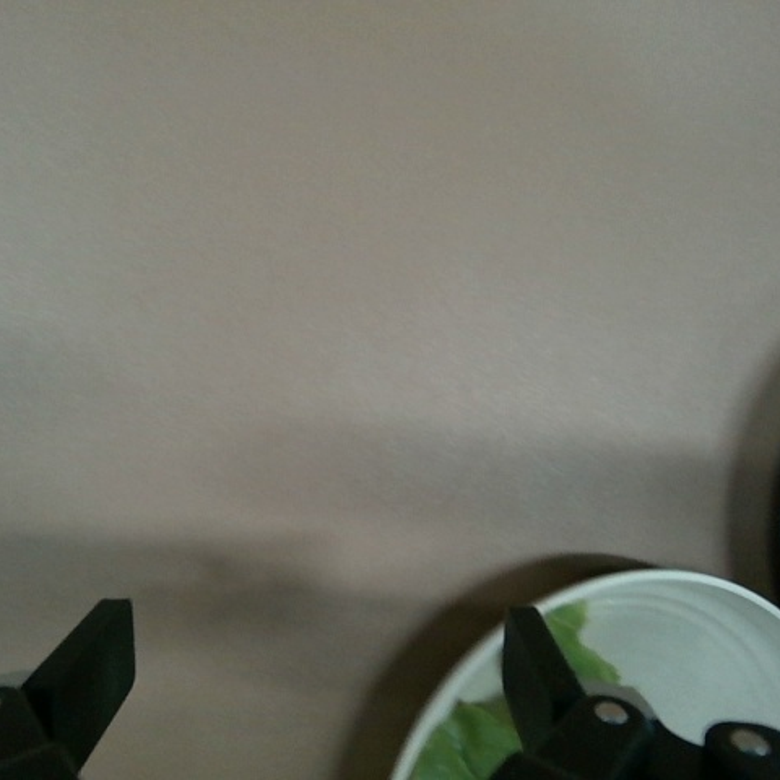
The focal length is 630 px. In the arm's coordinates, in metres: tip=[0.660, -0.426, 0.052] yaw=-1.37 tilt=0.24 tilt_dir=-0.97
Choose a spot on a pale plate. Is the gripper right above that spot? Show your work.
Pale plate: pixel (706, 649)
Spot straight below the gripper: (294, 578)
Error right in the image ~ 0.157 m
Error up in the image ~ -0.038 m
Image right, in the arm's axes = (cos(yaw), sin(yaw)) = (cos(-1.37), sin(-1.37)) = (0.199, -0.980)
Image up, in the arm's axes = (-sin(yaw), cos(yaw)) = (0.980, 0.199)
Move = error right * image right + error up * image up = 0.157 * (0.199, -0.980) + (-0.038) * (0.980, 0.199) = (-0.006, -0.161) m
Goal = tip + move = (0.660, -0.426) + (-0.006, -0.161) = (0.654, -0.587) m
Length of the move = sqrt((-0.006)**2 + (-0.161)**2) = 0.161 m
Lined up (within 0.02 m)? 0.161 >= 0.02, so no
